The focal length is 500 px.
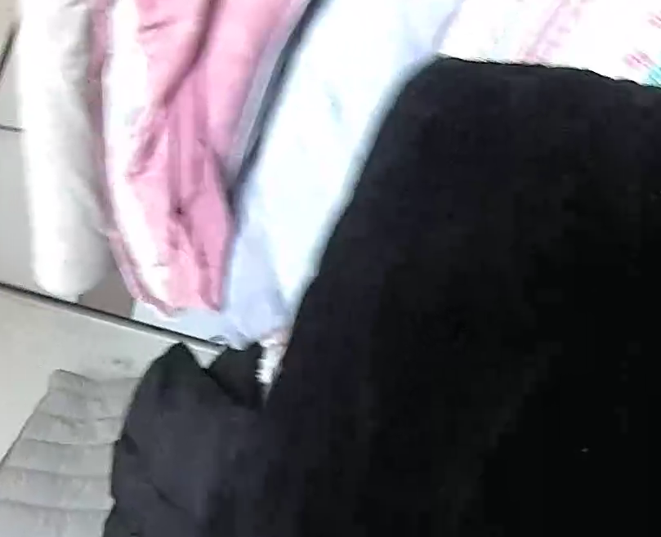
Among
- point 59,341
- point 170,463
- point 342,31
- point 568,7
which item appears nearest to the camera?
point 568,7

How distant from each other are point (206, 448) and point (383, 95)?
1.463ft

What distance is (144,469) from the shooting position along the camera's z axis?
675mm

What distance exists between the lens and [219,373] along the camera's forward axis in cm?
72.3

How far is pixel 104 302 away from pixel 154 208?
5.804ft

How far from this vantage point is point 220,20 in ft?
1.239

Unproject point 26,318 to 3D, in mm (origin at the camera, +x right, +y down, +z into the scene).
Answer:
(-1306, 112, 1864)

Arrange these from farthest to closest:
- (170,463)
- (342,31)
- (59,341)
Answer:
(59,341) > (170,463) > (342,31)

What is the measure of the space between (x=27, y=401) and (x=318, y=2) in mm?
1547

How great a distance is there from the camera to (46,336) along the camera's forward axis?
1784 mm

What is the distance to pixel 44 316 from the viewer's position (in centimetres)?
192.1

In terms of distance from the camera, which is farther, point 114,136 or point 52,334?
point 52,334

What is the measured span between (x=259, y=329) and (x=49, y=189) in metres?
0.303

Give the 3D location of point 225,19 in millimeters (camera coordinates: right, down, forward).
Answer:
(-95, -209, 376)

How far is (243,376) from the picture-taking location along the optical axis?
2.327 feet

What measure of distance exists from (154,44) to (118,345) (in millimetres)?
1685

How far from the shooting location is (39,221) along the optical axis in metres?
0.540

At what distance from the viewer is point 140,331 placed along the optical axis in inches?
78.96

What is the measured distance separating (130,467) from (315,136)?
0.577 meters

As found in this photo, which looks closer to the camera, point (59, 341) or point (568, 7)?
point (568, 7)

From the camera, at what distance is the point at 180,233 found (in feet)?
1.660

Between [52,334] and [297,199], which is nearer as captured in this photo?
[297,199]

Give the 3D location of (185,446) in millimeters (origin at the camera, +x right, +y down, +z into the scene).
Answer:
(-197, 217, 609)
